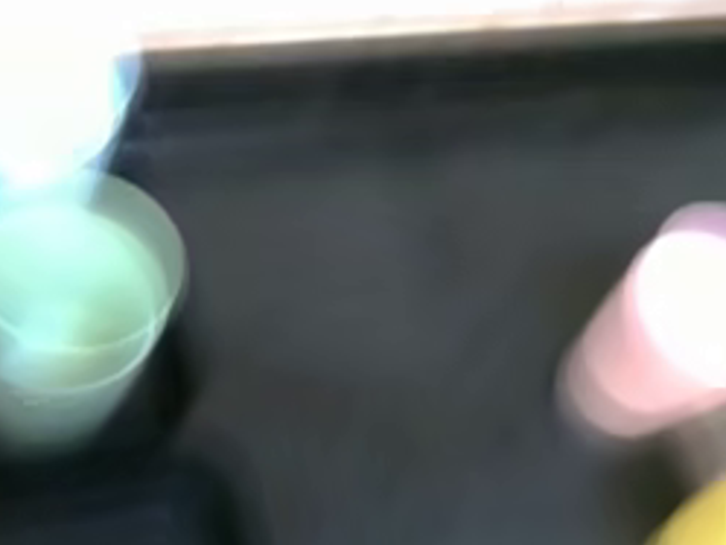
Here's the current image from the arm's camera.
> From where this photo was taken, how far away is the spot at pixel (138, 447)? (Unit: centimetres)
Roughly 39.1 centimetres.
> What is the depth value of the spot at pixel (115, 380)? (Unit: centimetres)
Looks like 31.9 centimetres.
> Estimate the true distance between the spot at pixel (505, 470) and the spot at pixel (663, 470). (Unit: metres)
I'd say 0.086 metres.
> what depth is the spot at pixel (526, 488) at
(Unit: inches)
Looks like 17.7 inches.
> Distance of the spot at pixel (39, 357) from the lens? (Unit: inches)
Approximately 12.2 inches.
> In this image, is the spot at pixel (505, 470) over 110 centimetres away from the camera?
No.
